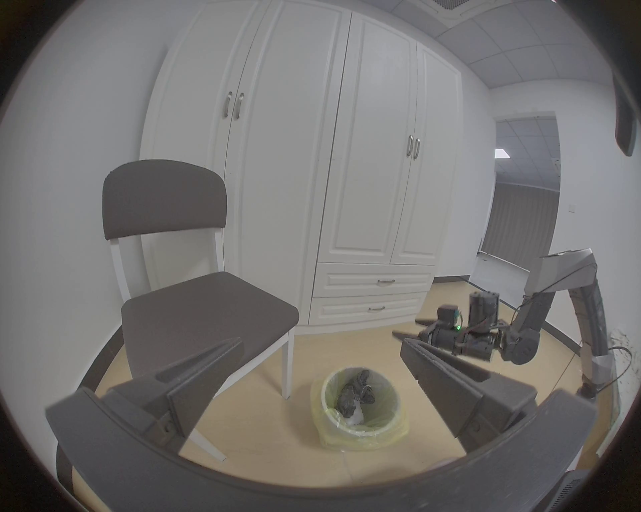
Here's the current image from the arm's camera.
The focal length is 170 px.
the spot at (222, 229) distance to camera:
63 cm
the spot at (292, 241) distance to camera:
72 cm
the spot at (250, 250) distance to camera:
69 cm
the spot at (289, 274) distance to camera:
76 cm
the spot at (373, 142) distance to camera:
65 cm
the spot at (429, 240) distance to camera:
90 cm
